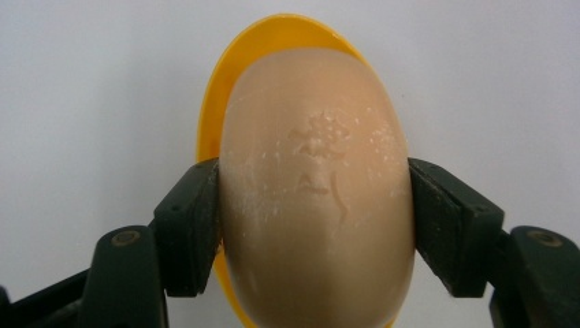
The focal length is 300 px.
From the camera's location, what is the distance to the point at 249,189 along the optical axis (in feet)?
0.247

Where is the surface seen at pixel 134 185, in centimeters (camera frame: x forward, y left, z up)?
(15.6, 8.1, -1.1)

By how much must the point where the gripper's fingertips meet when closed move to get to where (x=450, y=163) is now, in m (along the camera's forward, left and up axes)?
(0.046, -0.078, 0.009)

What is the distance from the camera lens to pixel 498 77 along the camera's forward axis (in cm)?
16.4

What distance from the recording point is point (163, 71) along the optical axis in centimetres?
16.4

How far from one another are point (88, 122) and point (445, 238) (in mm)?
176

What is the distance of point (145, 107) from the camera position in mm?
161

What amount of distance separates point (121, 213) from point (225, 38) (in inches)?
4.34

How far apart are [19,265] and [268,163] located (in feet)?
0.531

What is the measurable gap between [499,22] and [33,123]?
26.6cm

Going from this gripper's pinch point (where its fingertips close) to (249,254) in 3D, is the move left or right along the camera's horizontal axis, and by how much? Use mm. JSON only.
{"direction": "left", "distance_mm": 19}

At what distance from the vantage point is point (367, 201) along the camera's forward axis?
0.245ft

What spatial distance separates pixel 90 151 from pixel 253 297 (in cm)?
13.3

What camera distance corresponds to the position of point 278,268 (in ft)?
0.240

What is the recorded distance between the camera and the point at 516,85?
16.4cm

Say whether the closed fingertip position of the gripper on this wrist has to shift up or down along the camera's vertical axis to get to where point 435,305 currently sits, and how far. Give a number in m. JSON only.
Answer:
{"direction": "down", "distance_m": 0.063}

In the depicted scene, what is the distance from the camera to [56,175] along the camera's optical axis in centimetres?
15.6

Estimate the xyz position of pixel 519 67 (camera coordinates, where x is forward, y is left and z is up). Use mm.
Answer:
(165, -129, 55)

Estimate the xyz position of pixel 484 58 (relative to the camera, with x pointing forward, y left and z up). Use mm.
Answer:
(166, -110, 60)

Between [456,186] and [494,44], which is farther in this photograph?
[494,44]

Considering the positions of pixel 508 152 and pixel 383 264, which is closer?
pixel 383 264

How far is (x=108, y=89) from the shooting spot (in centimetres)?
16.2

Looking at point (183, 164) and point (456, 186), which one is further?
point (183, 164)

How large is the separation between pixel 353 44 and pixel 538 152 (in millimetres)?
116

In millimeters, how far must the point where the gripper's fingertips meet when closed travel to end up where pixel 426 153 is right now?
81
